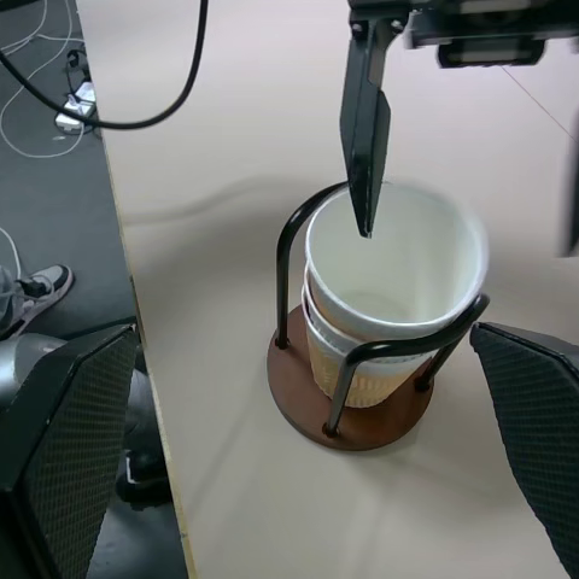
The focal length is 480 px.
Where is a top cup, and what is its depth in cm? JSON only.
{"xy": [398, 284], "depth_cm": 24.1}
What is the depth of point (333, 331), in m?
0.205
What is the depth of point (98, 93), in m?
0.464
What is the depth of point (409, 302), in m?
0.240
